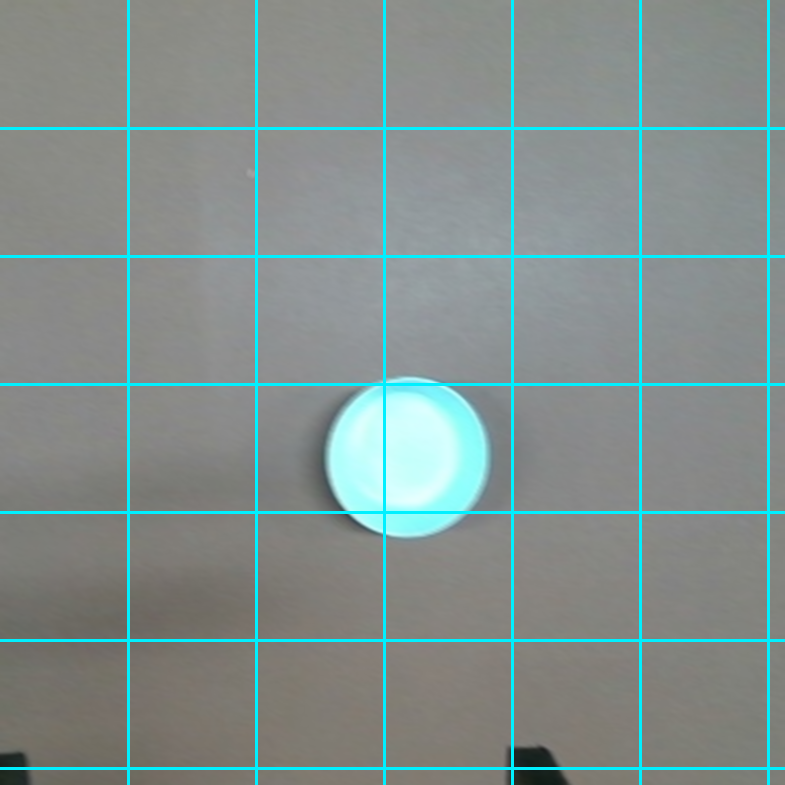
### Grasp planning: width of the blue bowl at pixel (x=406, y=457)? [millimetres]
Around 125 millimeters across.

